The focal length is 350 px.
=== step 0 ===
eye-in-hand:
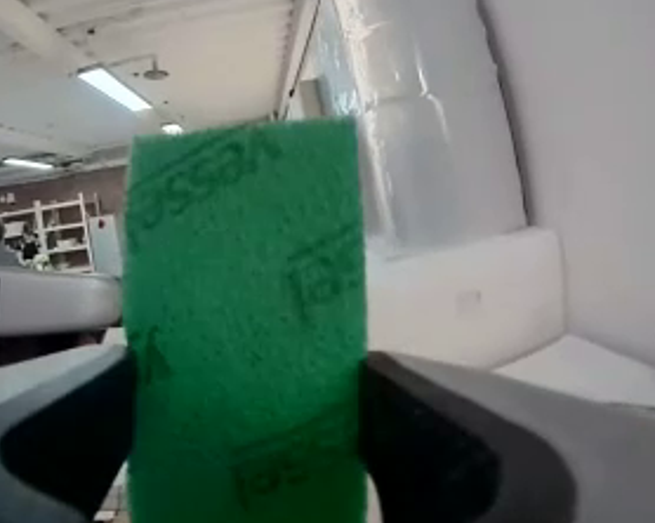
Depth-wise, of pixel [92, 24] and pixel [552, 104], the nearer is pixel [552, 104].
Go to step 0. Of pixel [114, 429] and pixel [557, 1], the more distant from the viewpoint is pixel [557, 1].
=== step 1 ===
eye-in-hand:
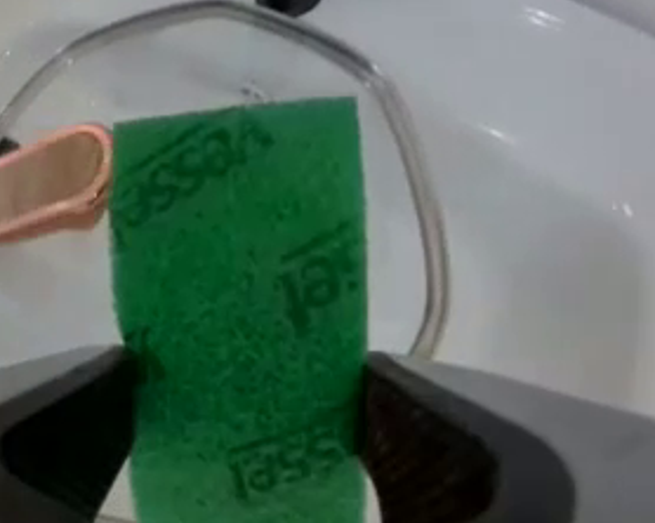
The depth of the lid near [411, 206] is 180 mm.
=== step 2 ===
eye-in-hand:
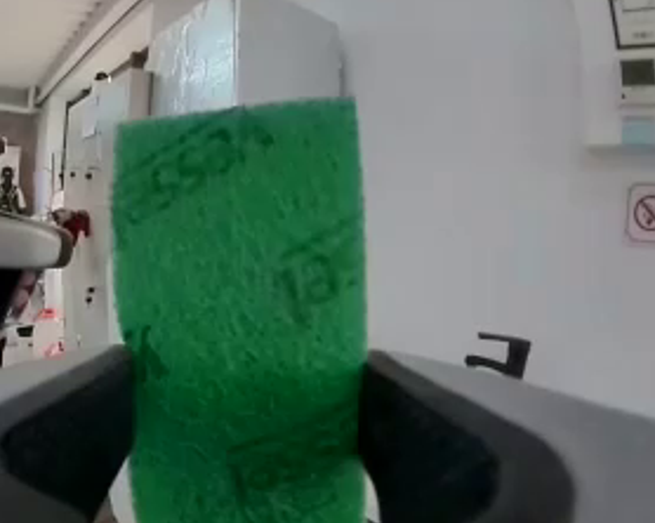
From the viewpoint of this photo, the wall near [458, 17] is 737 mm away.
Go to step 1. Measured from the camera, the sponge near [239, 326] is 100 mm away.
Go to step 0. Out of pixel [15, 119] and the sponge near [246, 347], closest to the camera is the sponge near [246, 347].
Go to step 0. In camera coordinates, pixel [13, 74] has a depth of 1922 mm.
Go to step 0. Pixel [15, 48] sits 1652 mm from the camera.
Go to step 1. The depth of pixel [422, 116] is 182 mm.
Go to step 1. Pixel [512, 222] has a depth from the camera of 180 mm.
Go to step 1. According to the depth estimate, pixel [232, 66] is 197 mm from the camera.
